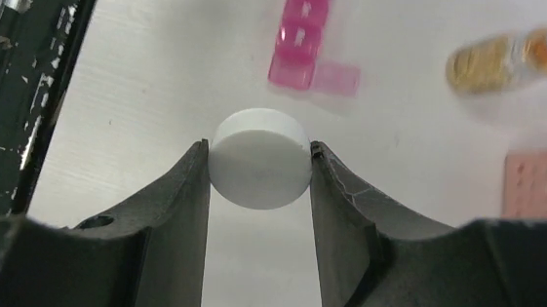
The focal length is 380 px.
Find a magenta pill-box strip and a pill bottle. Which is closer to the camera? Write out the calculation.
Magenta pill-box strip: at (296, 68), depth: about 33.8 cm
Pill bottle: at (506, 61), depth: about 30.5 cm
Compare the depths: 30.5 < 33.8
Closer: pill bottle
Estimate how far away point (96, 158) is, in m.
0.331
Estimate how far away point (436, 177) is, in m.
0.366
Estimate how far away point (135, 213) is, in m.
0.080
